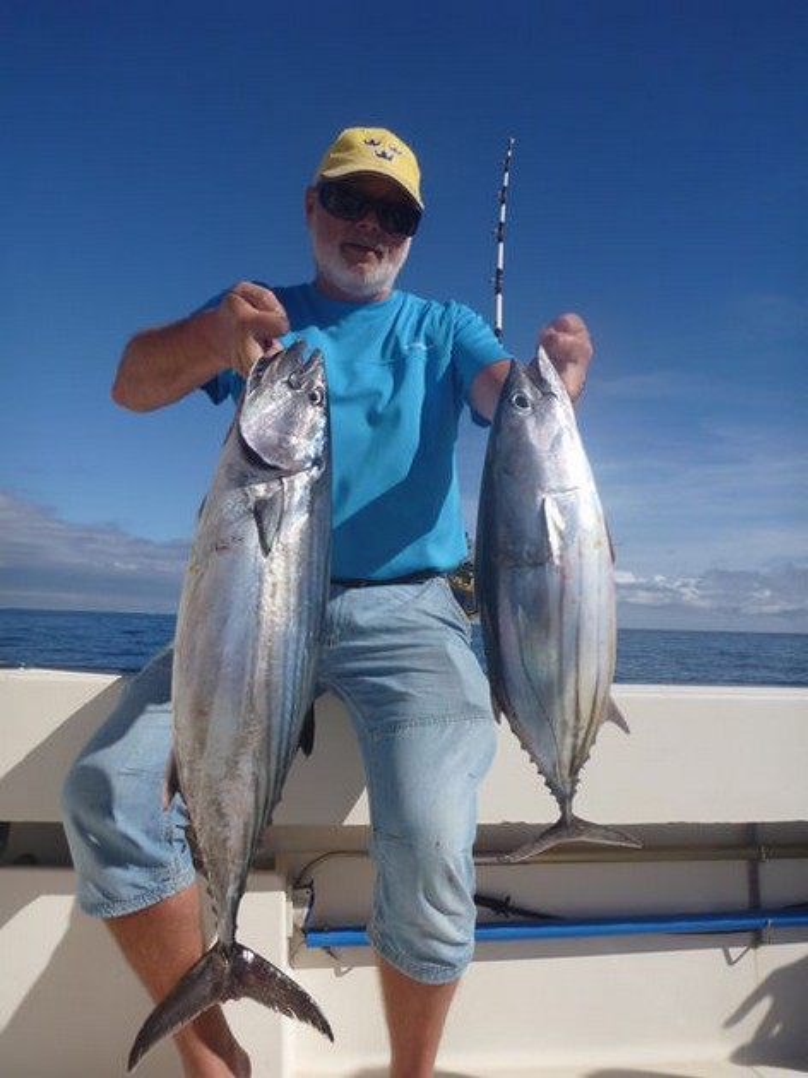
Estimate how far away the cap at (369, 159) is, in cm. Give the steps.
Opposite edges: (316, 174), (424, 206)
Physical span ≈ 18.0 cm
Span in pixels = √((424 − 316)² + (206 − 174)²) = 113 px
Focal length ≈ 870 px
Depth = focal length × physical span ÷ span in pixels = 870 × 18.0 ÷ 113 = 138.6 cm
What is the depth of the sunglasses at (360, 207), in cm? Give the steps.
Opposite edges: (317, 191), (419, 223)
Physical span ≈ 16.8 cm
Span in pixels = √((419 − 317)² + (223 − 191)²) = 107 px
Depth = focal length × physical span ÷ span in pixels = 870 × 16.8 ÷ 107 = 136.6 cm
